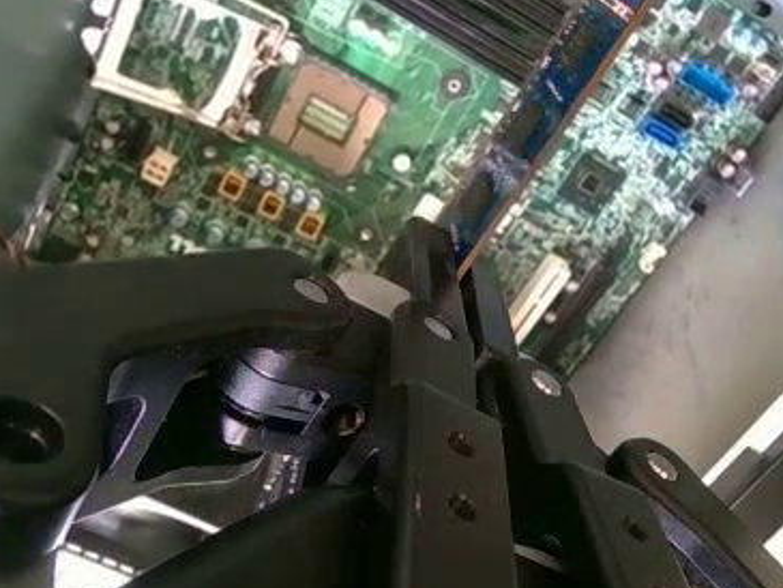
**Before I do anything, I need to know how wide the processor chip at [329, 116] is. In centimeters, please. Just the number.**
3.9

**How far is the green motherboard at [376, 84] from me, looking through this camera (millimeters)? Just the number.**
342

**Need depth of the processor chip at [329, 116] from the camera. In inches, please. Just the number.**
13.7

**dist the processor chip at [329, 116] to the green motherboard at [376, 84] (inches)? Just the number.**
0.9

